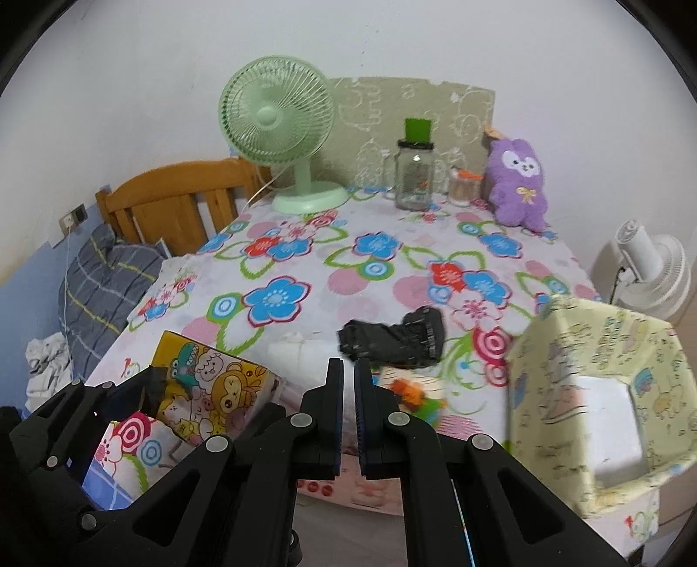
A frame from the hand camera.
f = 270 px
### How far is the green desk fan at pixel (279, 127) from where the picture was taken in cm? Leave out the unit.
37.0

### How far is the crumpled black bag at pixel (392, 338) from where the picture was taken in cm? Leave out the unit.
21.9

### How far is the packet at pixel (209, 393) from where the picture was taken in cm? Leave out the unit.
10.5

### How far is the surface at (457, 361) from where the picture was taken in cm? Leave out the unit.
24.1

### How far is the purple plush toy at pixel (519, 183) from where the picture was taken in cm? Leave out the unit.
41.9

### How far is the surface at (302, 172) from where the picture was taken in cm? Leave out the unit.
52.2

